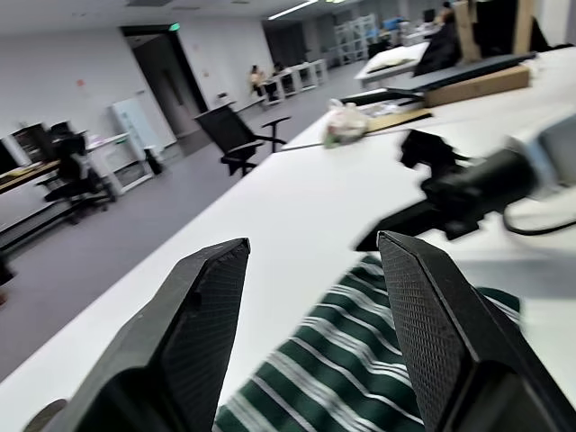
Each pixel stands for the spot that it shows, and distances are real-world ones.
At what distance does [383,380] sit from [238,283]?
19.3 cm

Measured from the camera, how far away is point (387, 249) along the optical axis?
0.094 meters

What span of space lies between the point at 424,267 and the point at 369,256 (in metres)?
0.294

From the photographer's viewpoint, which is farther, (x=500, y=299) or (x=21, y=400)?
(x=21, y=400)

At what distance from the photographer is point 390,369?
0.231m

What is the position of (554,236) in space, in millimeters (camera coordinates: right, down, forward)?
(290, 8, 305)

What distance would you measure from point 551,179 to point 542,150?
26mm

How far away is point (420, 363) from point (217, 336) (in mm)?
52

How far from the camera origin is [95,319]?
45.9 cm

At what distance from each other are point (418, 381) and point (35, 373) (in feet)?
1.819

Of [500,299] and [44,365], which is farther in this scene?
[44,365]

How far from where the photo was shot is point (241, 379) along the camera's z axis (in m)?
0.272

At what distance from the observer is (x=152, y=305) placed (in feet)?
0.198

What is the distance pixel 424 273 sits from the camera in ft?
0.222

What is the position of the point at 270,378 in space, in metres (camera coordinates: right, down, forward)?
(-0.025, 0.138, 0.253)

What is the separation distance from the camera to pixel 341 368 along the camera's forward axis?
242 mm

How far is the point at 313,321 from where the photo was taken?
0.290 m

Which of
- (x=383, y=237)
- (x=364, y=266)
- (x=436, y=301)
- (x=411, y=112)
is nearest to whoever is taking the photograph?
(x=436, y=301)

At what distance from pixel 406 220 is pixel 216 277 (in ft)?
0.763

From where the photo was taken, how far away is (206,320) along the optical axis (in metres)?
0.066

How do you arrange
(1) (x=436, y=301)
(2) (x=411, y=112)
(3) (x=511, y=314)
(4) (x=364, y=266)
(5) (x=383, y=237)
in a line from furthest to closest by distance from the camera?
(2) (x=411, y=112) → (4) (x=364, y=266) → (3) (x=511, y=314) → (5) (x=383, y=237) → (1) (x=436, y=301)

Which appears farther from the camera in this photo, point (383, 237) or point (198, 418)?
point (383, 237)

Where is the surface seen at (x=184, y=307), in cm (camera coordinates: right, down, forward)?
(-2.5, 1.7, 6.0)
